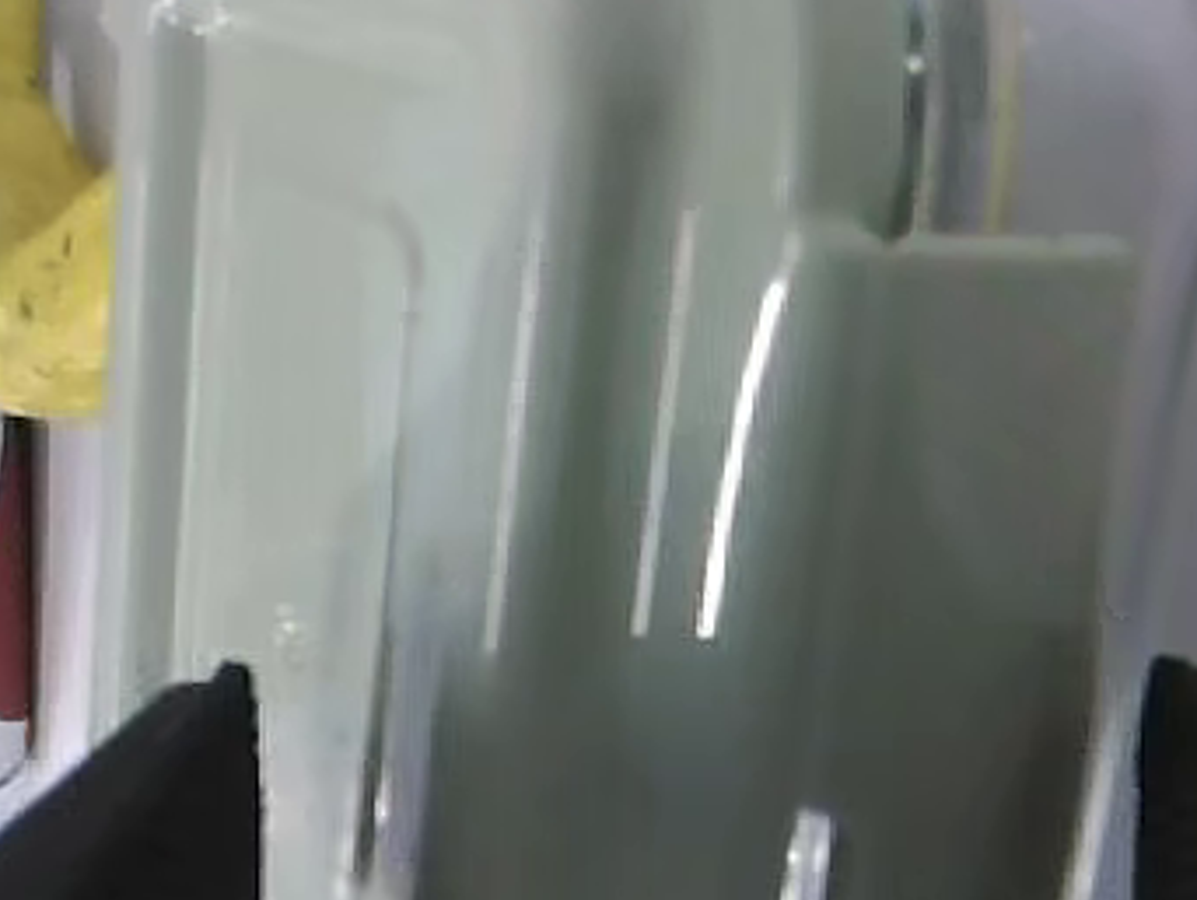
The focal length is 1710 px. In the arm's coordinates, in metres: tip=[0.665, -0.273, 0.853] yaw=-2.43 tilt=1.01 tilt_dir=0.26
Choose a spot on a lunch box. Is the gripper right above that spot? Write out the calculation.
Lunch box: pixel (631, 520)
Going straight down, the gripper lands at: (687, 777)
Gap right in the image: about 0.013 m (as if seen from straight overhead; perspective puts the point's pixel left of the landing spot)
Gap up in the image: about 0.020 m
Image right, in the arm's axes = (cos(yaw), sin(yaw)) = (cos(-2.43), sin(-2.43)) = (-0.757, -0.653)
Image up, in the arm's axes = (-sin(yaw), cos(yaw)) = (0.653, -0.757)
Move = gap right * image right + gap up * image up = 0.013 * (-0.757, -0.653) + 0.020 * (0.653, -0.757) = (0.003, -0.024) m
Goal = tip + move = (0.665, -0.273) + (0.003, -0.024) = (0.668, -0.297) m
Distance to move = sqrt(0.003^2 + (-0.024)^2) = 0.024 m
Lined up (within 0.02 m)? 0.024 >= 0.02, so no
